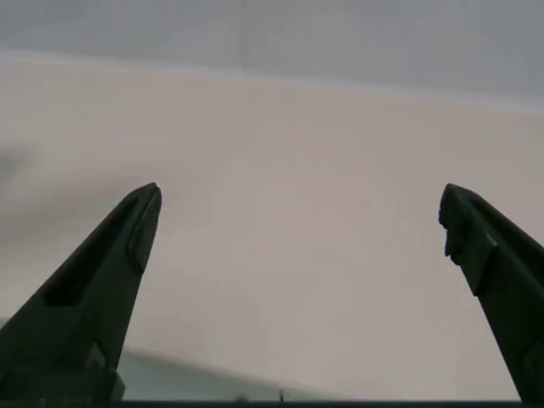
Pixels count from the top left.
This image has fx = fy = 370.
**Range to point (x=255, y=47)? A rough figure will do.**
Approximately 73 cm.

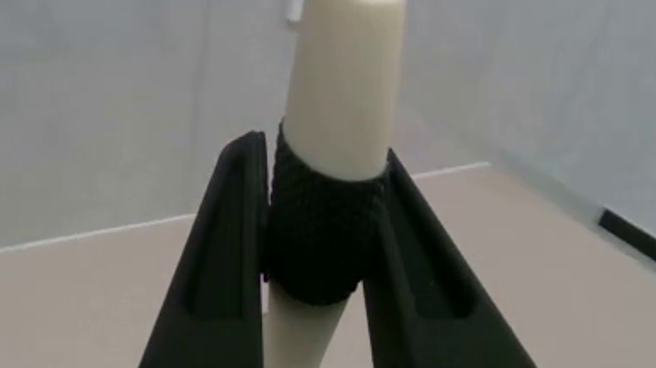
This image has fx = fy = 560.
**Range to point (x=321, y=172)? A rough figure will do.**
Approximately 9 cm.

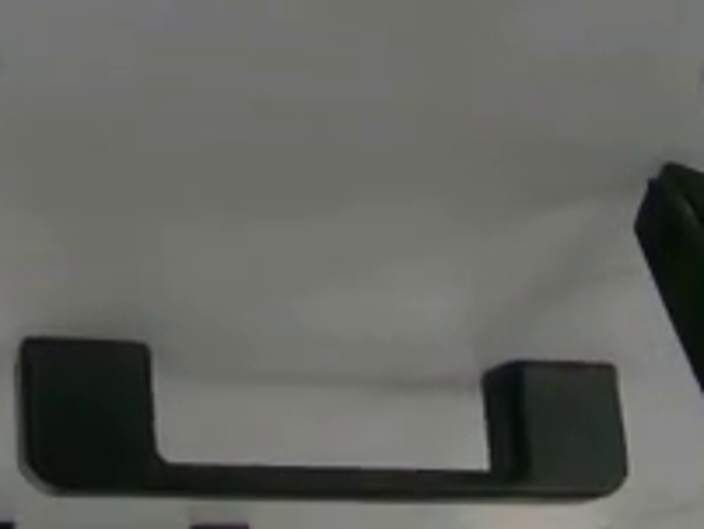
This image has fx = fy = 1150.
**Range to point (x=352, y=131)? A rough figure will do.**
Approximately 12 cm.

